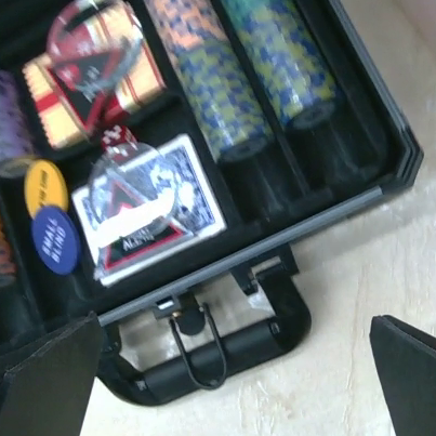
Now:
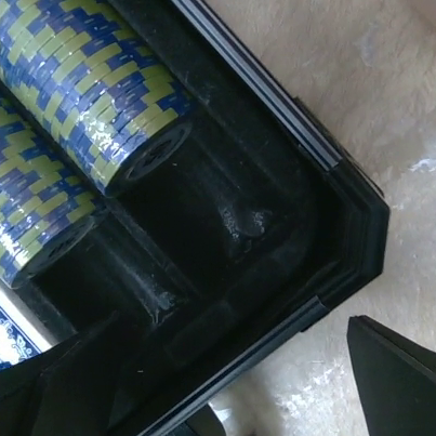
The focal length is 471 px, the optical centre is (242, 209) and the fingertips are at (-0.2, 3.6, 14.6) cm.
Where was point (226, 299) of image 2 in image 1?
[329, 188]
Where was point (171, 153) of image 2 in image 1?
[317, 122]
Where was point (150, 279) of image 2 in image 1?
[276, 190]
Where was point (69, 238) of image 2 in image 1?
[251, 145]
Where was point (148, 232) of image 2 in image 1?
[294, 154]
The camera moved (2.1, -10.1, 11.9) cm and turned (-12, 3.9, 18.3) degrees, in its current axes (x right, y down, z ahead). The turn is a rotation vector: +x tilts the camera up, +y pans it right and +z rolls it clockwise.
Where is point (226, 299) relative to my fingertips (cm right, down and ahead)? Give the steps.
Same point in image 1: (329, 188)
Lens distortion: small
With the camera's turn undone = (329, 188) rotated by (12, -3.9, -18.3) degrees = (272, 67)
Shift in y = 67 - 299 = -232 px
Pixels from centre = 67 - 209 = -142 px
Depth = (focal length * move down - pixels from centre * move ahead) / shift = (471 * (-10.1) - (-142) * 11.9) / (-232) = (-4757.1 - (-1689.8)) / (-232) = -3067.3 / (-232) = 13.2 cm
Right of the camera = (x - centre x) * depth / focal length = (226 - 242) * 13.2 / 471 = -0.4 cm
Down from the camera = (y - centre y) * depth / focal length = (299 - 209) * 13.2 / 471 = 2.5 cm
From the fingertips = (right, down, depth) - fingertips = (-0.4, 2.5, 13.2) - (-0.2, 3.6, 14.6) = (-0.2, -1.1, -1.4) cm
If I closed now, would that point be between the fingertips? maybe
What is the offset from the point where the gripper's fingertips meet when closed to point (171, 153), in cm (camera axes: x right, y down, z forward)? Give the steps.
Same point in image 1: (317, 122)
Lens distortion: small
With the camera's turn undone = (317, 122) rotated by (12, -3.9, -18.3) degrees = (240, 1)
Shift in y = 1 - 153 = -152 px
Pixels from centre = 1 - 209 = -208 px
Depth = (focal length * move down - pixels from centre * move ahead) / shift = (471 * (-10.1) - (-208) * 11.9) / (-152) = (-4757.1 - (-2475.2)) / (-152) = -2281.9 / (-152) = 15.0 cm
Right of the camera = (x - centre x) * depth / focal length = (171 - 242) * 15.0 / 471 = -2.3 cm
Down from the camera = (y - centre y) * depth / focal length = (153 - 209) * 15.0 / 471 = -1.8 cm
From the fingertips = (right, down, depth) - fingertips = (-2.3, -1.8, 15.0) - (-0.2, 3.6, 14.6) = (-2.1, -5.4, 0.4) cm
If I closed now, would that point be between the fingertips? no
